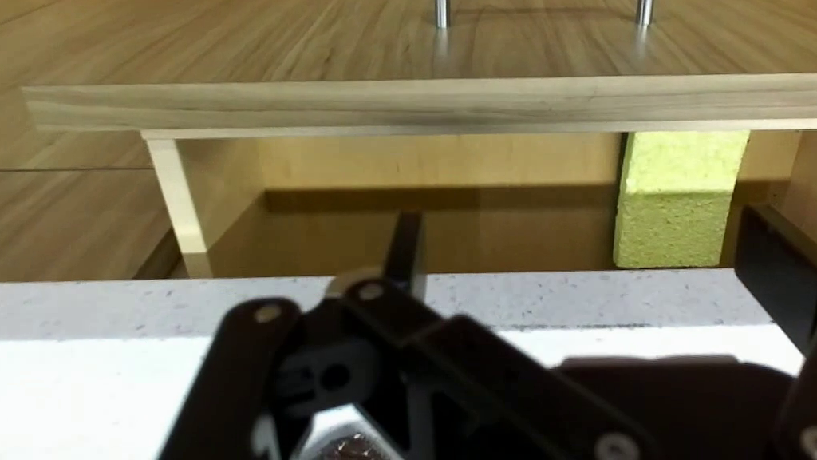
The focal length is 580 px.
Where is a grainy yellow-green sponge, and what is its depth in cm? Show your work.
Pixel: (680, 165)
Opposite edges: (620, 194), (730, 202)
Size in pixels = sqrt((730 - 620)**2 + (202 - 194)**2) = 110 px
Real size ~ 7.0 cm
Distance = focal length * real size / size in pixels = 580 * 7.0 / 110 = 36.9 cm
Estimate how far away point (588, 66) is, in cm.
24.0
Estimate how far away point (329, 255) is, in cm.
40.0
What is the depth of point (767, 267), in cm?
14.3
